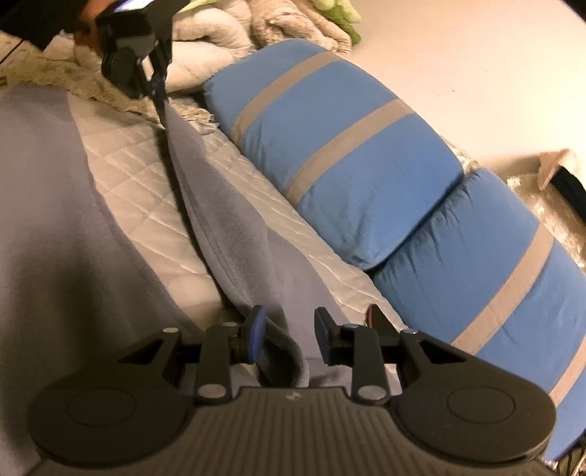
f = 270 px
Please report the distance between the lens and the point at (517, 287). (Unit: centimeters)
About 31.6 centimeters.
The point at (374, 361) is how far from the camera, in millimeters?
About 70 millimeters.
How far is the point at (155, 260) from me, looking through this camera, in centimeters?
About 18.0 centimeters.
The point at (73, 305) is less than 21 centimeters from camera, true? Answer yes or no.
Yes.
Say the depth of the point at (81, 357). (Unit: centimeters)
About 9.0 centimeters.
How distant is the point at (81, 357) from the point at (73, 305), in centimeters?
About 3.0 centimeters.
